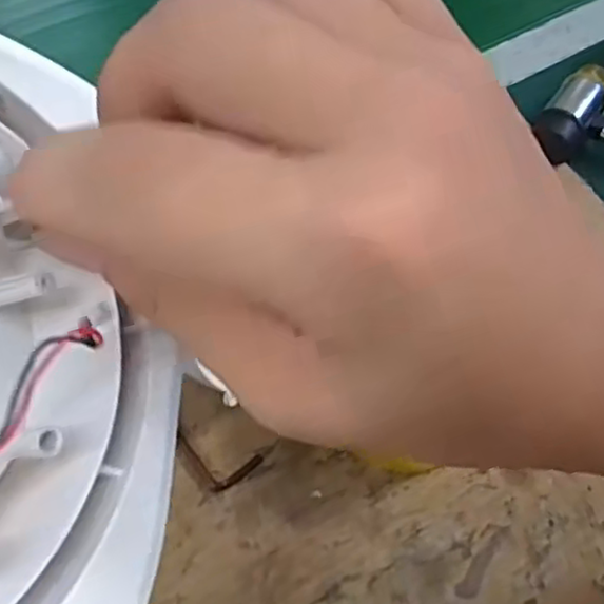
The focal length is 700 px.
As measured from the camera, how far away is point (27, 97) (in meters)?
0.160

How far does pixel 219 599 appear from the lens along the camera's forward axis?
1.162 feet

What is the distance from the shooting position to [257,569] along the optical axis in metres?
0.357

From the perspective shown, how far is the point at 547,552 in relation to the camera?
34.0cm

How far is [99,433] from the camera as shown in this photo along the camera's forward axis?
0.549ft

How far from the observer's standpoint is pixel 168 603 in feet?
1.168

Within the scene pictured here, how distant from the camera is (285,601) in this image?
0.349 meters

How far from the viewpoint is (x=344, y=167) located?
0.375 feet

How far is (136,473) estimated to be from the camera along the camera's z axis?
0.566 feet
